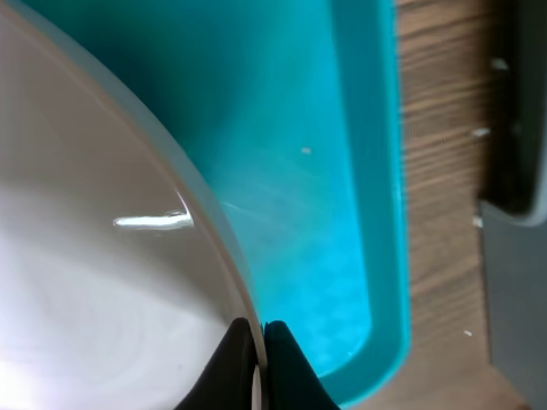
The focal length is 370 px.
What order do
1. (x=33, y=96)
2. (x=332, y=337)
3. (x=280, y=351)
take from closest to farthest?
1. (x=280, y=351)
2. (x=33, y=96)
3. (x=332, y=337)

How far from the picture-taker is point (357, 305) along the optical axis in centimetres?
18.9

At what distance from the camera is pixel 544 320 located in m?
0.165

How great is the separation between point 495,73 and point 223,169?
0.356ft

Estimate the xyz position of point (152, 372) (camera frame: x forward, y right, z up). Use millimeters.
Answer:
(120, -40, -56)

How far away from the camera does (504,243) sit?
0.166 metres

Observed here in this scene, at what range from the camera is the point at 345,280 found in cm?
17.8

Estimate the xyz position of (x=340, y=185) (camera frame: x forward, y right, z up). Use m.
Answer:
(0.150, 0.027, 0.008)

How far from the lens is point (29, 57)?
0.099m

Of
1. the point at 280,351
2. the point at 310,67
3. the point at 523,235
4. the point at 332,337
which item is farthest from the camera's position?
the point at 332,337

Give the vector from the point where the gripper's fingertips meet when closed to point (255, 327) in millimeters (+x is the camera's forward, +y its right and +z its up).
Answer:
(-10, 0, 6)

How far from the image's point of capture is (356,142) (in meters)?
0.140

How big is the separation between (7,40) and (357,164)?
11.9 centimetres

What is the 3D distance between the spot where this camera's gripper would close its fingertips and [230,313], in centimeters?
1.0

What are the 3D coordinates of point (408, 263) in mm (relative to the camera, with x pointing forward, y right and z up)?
(185, 67, -29)

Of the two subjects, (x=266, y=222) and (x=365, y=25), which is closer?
(x=365, y=25)

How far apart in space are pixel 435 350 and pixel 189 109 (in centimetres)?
20.3

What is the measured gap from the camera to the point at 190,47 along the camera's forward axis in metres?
0.113

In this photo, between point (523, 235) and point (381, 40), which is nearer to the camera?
point (381, 40)

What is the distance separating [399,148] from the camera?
139 mm

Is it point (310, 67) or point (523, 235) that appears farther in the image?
point (523, 235)

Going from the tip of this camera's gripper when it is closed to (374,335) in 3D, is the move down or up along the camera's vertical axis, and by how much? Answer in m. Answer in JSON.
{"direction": "down", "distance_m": 0.037}

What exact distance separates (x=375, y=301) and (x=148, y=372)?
115 mm

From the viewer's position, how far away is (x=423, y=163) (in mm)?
157

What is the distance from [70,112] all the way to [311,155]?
0.269 ft

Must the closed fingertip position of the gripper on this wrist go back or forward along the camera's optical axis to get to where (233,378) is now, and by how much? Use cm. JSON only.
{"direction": "back", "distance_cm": 3.2}

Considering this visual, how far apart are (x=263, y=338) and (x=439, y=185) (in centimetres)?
11.6
